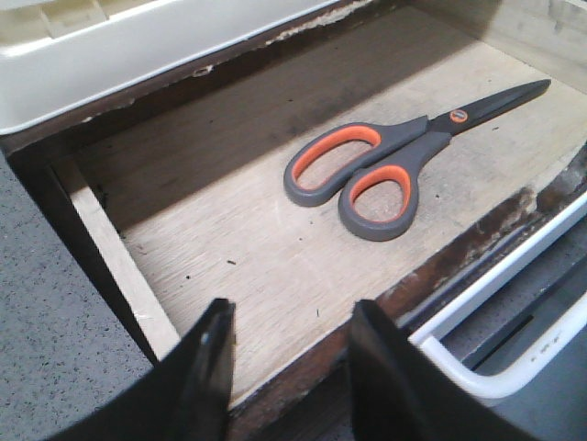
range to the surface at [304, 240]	24.4cm
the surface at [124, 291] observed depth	16.7cm
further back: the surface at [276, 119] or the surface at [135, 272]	the surface at [276, 119]
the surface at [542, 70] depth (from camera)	33.3cm
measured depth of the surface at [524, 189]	17.0cm
